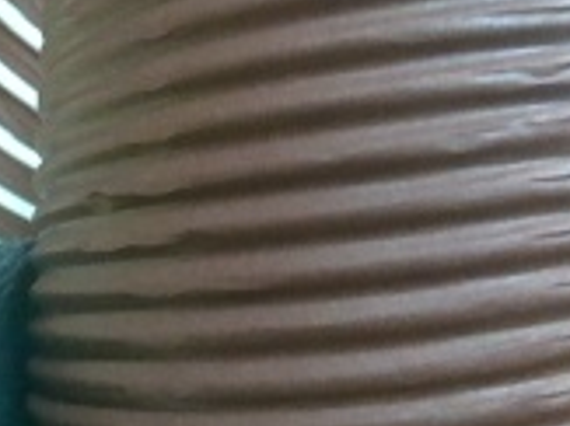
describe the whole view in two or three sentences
A brown, ridged surface fills most of the frame, with dark grooves running across it at a slight slant. At the left edge there are bright white slanted stripes up top and something dark teal below. The image is soft and blurry, so it's hard to say what the ridged object is.
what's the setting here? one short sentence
I can't tell the setting, because a close-up surface fills almost the whole view.
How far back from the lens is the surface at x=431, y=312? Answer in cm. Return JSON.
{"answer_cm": 5.7}
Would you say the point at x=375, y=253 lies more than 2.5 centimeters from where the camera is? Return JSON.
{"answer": true}
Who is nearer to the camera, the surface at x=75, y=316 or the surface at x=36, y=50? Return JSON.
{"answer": "surface at x=75, y=316"}
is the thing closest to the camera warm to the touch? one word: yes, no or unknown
Unknown
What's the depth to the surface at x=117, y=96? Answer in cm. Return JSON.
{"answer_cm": 6.8}
